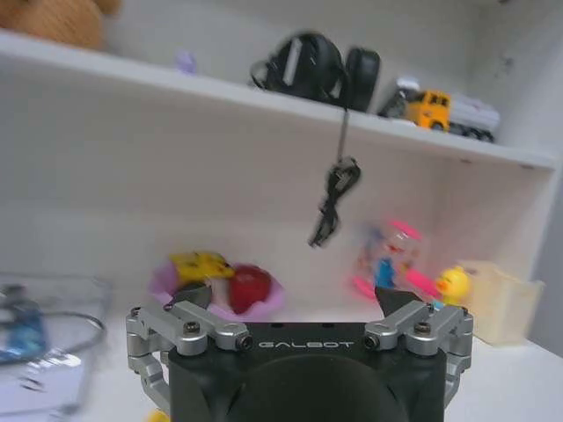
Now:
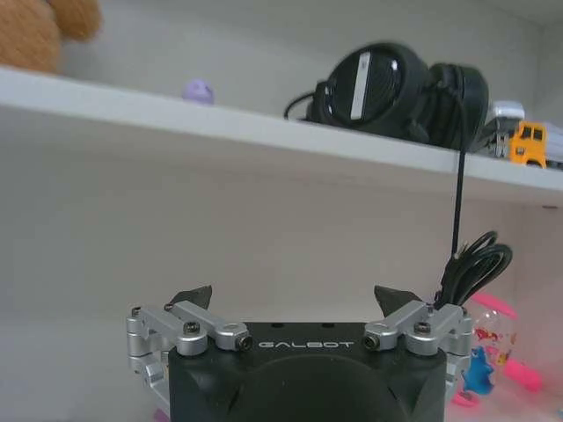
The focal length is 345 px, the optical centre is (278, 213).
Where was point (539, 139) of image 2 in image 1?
[444, 105]
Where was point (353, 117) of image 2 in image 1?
[285, 83]
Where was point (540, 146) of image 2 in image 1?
[445, 111]
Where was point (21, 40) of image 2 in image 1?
[77, 31]
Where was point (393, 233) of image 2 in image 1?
hidden
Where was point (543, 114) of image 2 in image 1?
[474, 85]
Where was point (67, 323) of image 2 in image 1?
[91, 218]
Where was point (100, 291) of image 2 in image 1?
[114, 197]
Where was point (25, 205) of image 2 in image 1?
[62, 133]
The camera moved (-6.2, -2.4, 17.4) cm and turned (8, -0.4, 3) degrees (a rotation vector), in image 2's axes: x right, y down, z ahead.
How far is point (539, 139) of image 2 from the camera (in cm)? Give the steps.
In image 1: (444, 105)
Lens distortion: small
Corrected for the turn = (444, 105) rotated by (-8, 0.4, -3) degrees = (437, 148)
Shift in x = 437 - 539 = -102 px
Pixels from centre = 437 - 278 = 159 px
Depth = (focal length * move right - pixels from centre * move ahead) / shift = (345 * (-6.2) - 159 * 17.4) / (-102) = (-2139 - 2766.6) / (-102) = -4905.6 / (-102) = 48.1 cm
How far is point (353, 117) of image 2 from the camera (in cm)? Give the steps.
In image 1: (285, 83)
Lens distortion: small
Corrected for the turn = (285, 83) rotated by (-8, 0.4, -3) degrees = (282, 135)
Shift in x = 282 - 353 = -71 px
Pixels from centre = 282 - 278 = 4 px
Depth = (focal length * move right - pixels from centre * move ahead) / shift = (345 * (-6.2) - 4 * 17.4) / (-71) = (-2139 - 69.6) / (-71) = -2208.6 / (-71) = 31.1 cm
